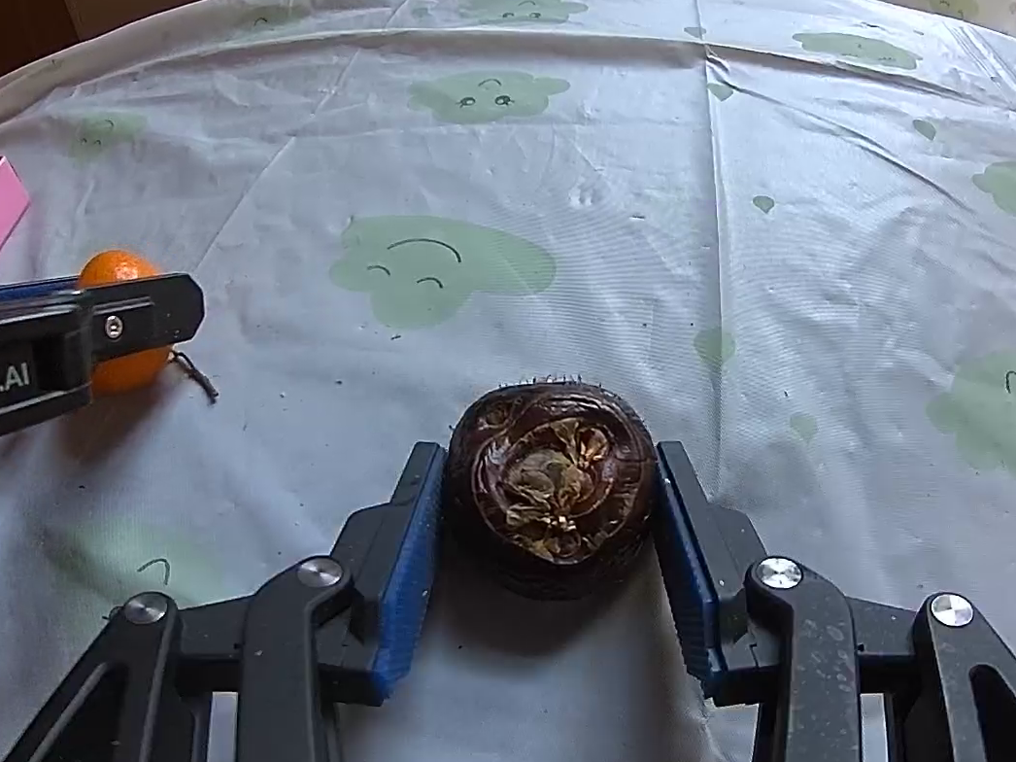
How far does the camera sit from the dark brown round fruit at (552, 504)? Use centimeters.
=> 10.0
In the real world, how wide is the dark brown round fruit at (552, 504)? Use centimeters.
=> 3.9
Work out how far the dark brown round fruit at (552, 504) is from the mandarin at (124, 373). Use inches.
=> 4.9
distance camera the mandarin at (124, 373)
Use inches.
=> 5.3
